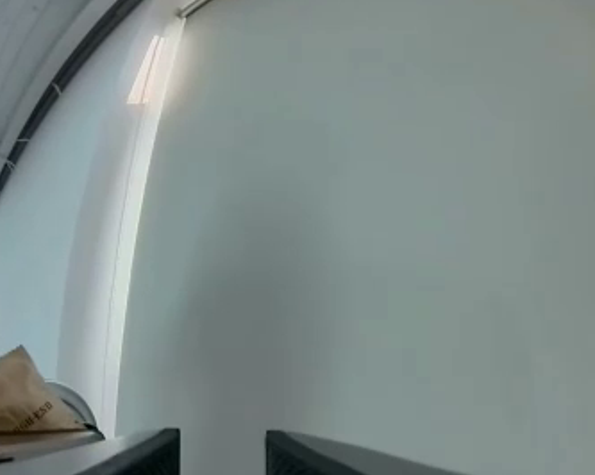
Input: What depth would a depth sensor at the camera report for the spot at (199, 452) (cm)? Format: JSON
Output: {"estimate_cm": 33.7}
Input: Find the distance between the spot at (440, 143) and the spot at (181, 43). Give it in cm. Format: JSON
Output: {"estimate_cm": 107.1}
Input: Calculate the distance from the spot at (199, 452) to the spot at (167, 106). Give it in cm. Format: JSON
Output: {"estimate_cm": 93.3}
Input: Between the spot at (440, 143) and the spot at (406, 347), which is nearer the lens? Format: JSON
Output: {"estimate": "spot at (406, 347)"}
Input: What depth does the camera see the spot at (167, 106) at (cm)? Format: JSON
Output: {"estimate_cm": 77.2}
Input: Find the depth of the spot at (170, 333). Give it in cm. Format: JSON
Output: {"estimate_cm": 44.4}
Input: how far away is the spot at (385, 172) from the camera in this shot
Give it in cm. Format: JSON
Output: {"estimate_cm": 44.7}
